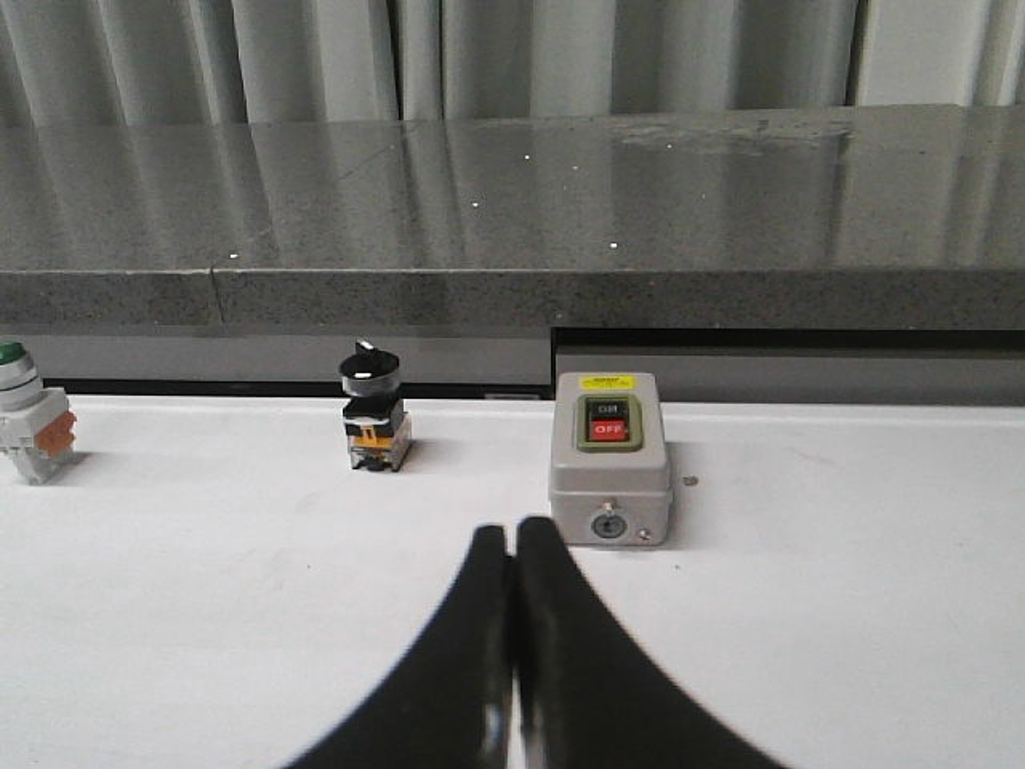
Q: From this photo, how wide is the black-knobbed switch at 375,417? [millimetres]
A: 34 mm
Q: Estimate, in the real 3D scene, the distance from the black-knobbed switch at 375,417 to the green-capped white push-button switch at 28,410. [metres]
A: 0.197 m
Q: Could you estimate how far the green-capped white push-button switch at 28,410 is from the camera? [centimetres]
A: 45.2 cm
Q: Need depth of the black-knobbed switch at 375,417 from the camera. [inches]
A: 17.7 in
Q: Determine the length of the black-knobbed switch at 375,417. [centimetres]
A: 7.7 cm
